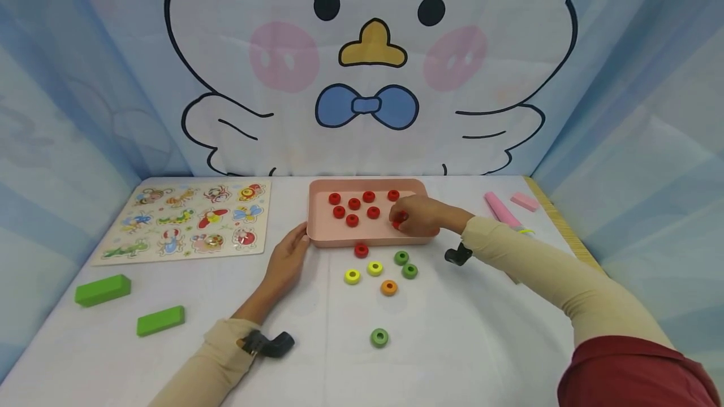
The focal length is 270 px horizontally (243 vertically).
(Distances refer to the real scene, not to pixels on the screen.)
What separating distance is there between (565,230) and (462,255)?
0.345m

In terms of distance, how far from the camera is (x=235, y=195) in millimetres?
631

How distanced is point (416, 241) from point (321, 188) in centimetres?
25.4

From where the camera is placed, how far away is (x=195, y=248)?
0.529m

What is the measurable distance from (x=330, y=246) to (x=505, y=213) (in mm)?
406

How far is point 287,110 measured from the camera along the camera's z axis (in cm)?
54.0

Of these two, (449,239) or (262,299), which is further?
(449,239)

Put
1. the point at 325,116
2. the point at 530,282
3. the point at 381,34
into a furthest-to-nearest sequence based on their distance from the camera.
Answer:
the point at 325,116 > the point at 381,34 > the point at 530,282

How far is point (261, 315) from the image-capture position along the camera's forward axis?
426 millimetres

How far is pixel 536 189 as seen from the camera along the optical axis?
0.724 metres

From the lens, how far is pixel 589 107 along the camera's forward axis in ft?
1.892

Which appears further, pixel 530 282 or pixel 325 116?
pixel 325 116

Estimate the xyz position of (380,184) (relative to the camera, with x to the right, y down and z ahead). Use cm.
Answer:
(5.1, -5.5, 66.0)

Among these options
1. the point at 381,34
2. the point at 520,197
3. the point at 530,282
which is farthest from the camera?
the point at 520,197

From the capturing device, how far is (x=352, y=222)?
587 millimetres

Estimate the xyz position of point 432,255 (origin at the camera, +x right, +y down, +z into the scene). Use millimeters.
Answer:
(148, 113, 558)

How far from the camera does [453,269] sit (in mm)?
538

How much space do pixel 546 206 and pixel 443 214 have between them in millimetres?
393

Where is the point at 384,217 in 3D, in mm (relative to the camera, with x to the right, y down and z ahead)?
(55, 29, 618)

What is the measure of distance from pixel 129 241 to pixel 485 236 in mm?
643

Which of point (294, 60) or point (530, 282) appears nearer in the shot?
point (530, 282)

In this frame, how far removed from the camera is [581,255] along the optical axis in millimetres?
578

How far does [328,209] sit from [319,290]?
0.202 metres
